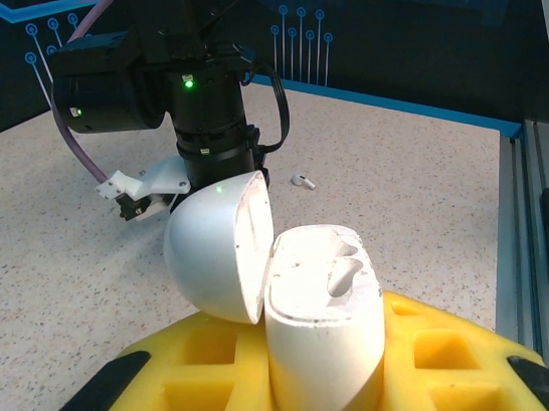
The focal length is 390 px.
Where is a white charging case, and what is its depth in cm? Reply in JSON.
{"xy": [324, 315], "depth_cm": 5.8}
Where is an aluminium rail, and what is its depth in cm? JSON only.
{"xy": [518, 231], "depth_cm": 45.6}
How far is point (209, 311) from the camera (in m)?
0.06
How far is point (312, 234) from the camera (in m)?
0.09
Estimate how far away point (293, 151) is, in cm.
56.3
